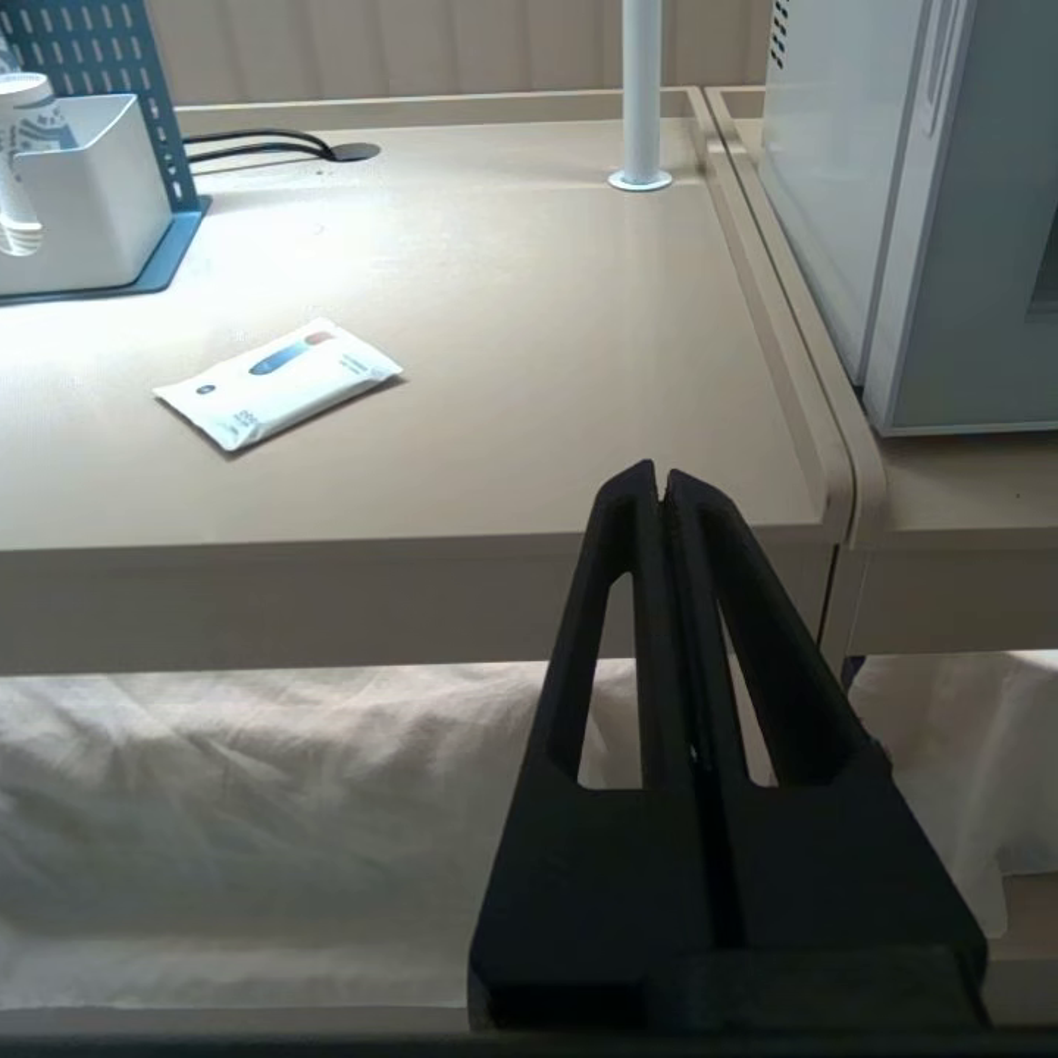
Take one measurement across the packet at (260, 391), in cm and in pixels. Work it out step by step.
Real size ≈ 12.0 cm
Endpoints: (192, 421), (368, 345)
Apparent size = √((368 - 192)² + (421 - 345)²) = 192 px
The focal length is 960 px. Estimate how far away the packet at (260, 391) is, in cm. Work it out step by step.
Depth = focal length × real size / apparent size = 960 × 12.0 / 192 = 60.0 cm
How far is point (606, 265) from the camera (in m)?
0.726
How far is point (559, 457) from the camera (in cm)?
53.1
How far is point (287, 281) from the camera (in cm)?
72.2
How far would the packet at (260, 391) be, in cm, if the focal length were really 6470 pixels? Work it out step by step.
Depth = focal length × real size / apparent size = 6470 × 12.0 / 192 = 404.4 cm
